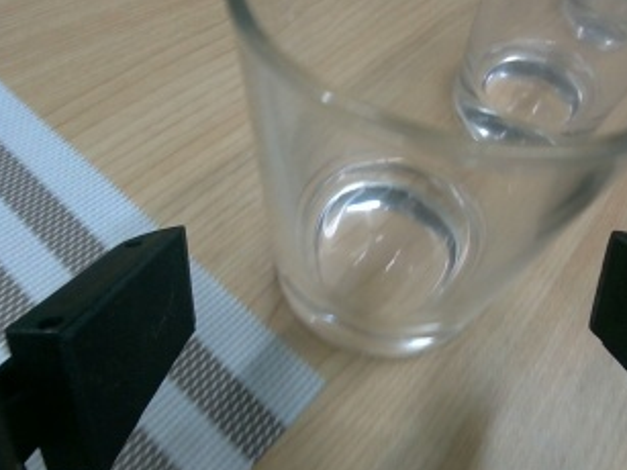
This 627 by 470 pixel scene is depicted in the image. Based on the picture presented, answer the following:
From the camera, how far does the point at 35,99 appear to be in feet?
0.565

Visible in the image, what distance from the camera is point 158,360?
8.2 cm

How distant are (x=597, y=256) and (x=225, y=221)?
12.4 centimetres

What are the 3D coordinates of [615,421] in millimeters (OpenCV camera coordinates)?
(82, 51, 114)

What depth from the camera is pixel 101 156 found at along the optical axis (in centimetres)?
15.8

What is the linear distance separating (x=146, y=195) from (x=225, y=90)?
5.6 centimetres

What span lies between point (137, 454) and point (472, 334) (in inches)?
3.66

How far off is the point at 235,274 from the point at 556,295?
0.100 m

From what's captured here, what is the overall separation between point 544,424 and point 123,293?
0.109 meters

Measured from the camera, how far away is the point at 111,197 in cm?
14.9

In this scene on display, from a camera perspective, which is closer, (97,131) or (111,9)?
(97,131)

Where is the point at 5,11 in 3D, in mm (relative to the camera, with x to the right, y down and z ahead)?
(-131, -96, 200)

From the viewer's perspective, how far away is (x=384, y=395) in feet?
0.383

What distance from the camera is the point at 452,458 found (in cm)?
10.9

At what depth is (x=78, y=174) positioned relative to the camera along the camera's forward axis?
15.4 cm

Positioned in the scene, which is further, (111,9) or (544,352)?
(111,9)

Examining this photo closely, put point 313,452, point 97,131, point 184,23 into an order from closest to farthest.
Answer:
point 313,452, point 97,131, point 184,23

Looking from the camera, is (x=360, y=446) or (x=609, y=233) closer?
(x=360, y=446)

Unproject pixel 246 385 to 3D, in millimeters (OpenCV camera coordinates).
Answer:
(-17, 39, 117)

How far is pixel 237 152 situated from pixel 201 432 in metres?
0.093

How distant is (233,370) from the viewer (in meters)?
0.119

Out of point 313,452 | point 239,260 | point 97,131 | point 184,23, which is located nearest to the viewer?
point 313,452

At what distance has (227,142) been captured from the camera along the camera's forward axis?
6.44 inches
